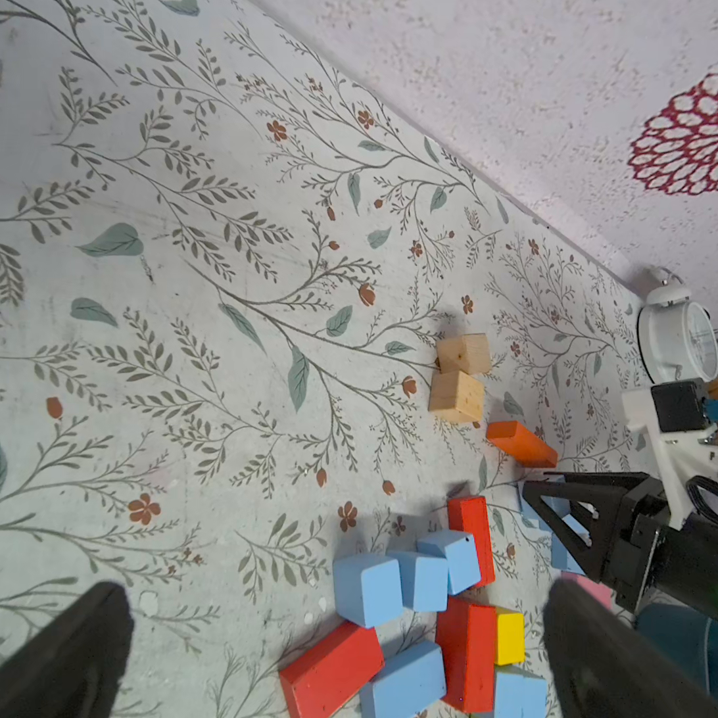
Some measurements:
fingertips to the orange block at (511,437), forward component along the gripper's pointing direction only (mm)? 240 millimeters
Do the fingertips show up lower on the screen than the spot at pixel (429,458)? Yes
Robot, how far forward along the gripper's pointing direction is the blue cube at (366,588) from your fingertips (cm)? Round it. 11 centimeters
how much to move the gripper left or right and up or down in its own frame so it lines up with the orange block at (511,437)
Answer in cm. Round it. Right by 14 centimeters, down by 14 centimeters
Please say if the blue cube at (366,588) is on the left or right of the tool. Right
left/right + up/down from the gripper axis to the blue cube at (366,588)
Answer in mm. Right by 12 millimeters, down by 144 millimeters
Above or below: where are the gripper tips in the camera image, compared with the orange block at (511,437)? Below
